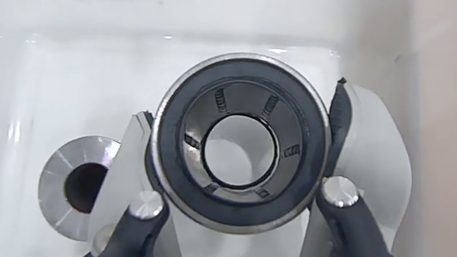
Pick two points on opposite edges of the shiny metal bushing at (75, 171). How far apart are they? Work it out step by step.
Actual size: about 3.5 cm
Edges: (55, 229), (88, 136)
Apparent size = sqrt((88 - 55)^2 + (229 - 136)^2) = 99 px
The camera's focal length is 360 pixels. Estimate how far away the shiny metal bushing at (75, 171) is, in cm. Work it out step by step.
Distance from the camera = focal length * actual size / apparent size = 360 * 3.5 / 99 = 12.7 cm
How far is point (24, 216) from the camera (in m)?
0.175
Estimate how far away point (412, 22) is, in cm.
13.0
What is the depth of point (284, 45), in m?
0.196
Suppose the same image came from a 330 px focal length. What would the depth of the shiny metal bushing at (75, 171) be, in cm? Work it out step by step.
Distance from the camera = focal length * actual size / apparent size = 330 * 3.5 / 99 = 11.7 cm
